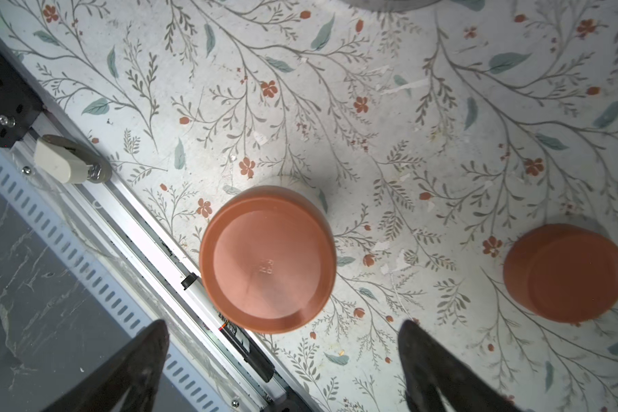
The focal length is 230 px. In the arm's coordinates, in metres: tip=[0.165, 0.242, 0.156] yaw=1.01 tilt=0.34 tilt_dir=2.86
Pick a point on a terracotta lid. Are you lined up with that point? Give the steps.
Terracotta lid: pixel (266, 251)
Where the gripper would land: (292, 290)
Gap right in the picture ≈ -0.015 m
Gap up in the picture ≈ 0.021 m
Picture right, in the arm's axes = (cos(yaw), sin(yaw)) = (cos(1.01), sin(1.01)) = (0.532, 0.847)
Picture up, in the arm's axes = (-sin(yaw), cos(yaw)) = (-0.847, 0.532)
Move = gap right × picture right + gap up × picture up = -0.015 × (0.532, 0.847) + 0.021 × (-0.847, 0.532) = (-0.026, -0.002) m
New position = tip + move = (0.165, 0.242) + (-0.026, -0.002) = (0.139, 0.240) m
Distance to move = √((-0.026)² + (-0.002)²) = 0.026 m
Lined up (within 0.02 m)? 0.026 ≥ 0.02, so no
